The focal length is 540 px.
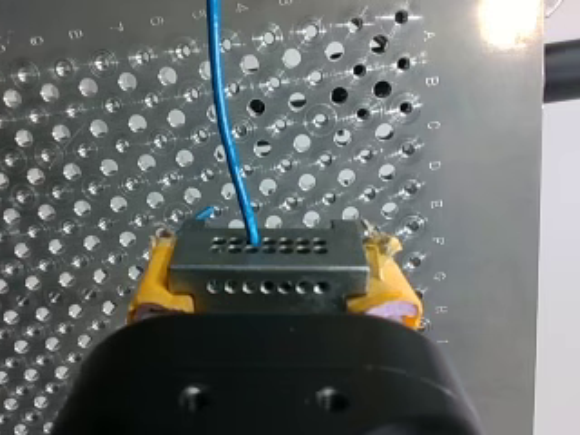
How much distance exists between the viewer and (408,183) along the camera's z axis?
0.277 meters

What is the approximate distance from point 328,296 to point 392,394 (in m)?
0.046

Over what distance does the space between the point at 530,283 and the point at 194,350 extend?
0.831 ft

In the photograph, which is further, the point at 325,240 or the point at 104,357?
the point at 325,240

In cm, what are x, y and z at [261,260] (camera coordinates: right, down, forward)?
(-0.6, 0.9, 11.9)

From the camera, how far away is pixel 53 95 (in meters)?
0.266

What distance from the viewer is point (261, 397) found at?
0.238 feet

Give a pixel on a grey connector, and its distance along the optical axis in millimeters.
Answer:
(265,267), 117 millimeters

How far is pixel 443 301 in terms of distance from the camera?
0.297 m

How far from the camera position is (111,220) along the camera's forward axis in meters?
0.288

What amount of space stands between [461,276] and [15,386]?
0.895ft

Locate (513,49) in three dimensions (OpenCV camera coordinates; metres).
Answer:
(0.101, -0.076, 0.252)

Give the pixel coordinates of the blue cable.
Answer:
[227, 127]

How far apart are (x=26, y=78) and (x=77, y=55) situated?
2.9 cm

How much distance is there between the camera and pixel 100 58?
25.9cm

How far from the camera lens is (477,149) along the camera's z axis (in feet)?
0.879

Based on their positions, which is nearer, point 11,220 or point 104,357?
point 104,357

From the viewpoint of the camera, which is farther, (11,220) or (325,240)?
(11,220)

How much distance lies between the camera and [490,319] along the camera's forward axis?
0.299 meters
